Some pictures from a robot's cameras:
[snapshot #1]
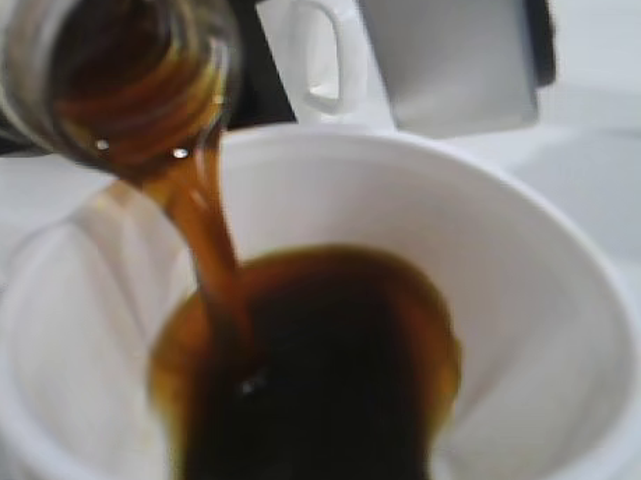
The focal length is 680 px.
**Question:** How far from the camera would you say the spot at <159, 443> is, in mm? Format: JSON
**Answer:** {"result_mm": 98}

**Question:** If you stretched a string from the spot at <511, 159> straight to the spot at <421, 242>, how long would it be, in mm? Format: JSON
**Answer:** {"result_mm": 223}

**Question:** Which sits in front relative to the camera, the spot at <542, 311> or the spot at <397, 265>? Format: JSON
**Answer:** {"result": "spot at <542, 311>"}

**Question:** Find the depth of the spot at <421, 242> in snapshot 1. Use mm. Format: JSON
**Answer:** {"result_mm": 103}

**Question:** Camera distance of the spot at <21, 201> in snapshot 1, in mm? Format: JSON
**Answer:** {"result_mm": 296}

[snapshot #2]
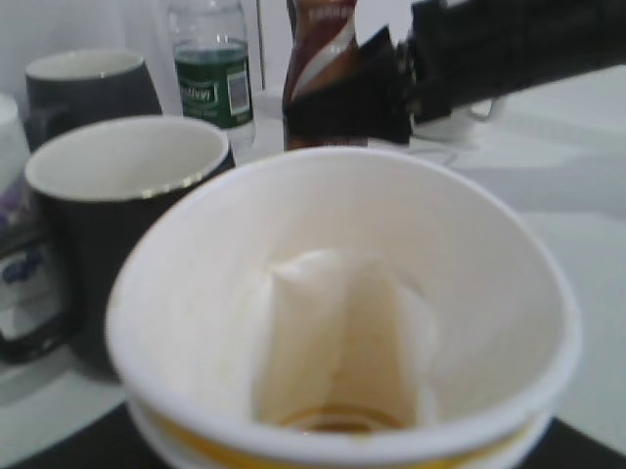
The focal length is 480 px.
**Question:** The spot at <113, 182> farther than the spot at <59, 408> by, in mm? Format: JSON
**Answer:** {"result_mm": 31}

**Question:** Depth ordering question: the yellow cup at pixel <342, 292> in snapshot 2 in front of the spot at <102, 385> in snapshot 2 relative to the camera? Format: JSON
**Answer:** {"result": true}

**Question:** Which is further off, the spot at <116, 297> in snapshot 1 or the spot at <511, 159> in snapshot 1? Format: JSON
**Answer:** {"result": "spot at <511, 159> in snapshot 1"}

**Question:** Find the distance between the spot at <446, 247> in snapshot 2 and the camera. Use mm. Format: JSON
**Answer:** {"result_mm": 99}

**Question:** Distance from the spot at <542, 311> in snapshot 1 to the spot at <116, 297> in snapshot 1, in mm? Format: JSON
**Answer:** {"result_mm": 56}

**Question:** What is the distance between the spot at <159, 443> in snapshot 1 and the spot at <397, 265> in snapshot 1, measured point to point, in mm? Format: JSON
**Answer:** {"result_mm": 44}

